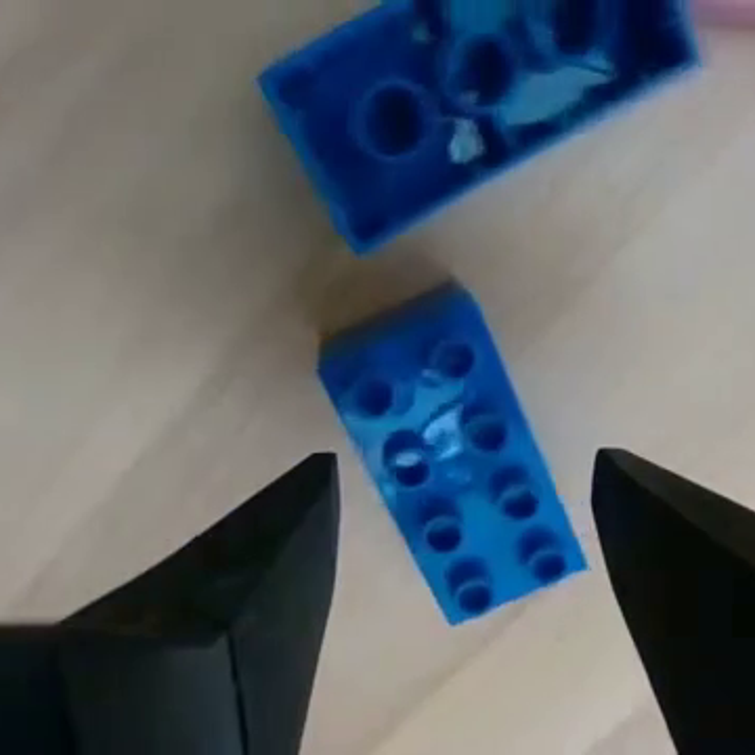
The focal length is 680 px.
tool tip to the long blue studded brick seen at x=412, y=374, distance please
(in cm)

2.5 centimeters.

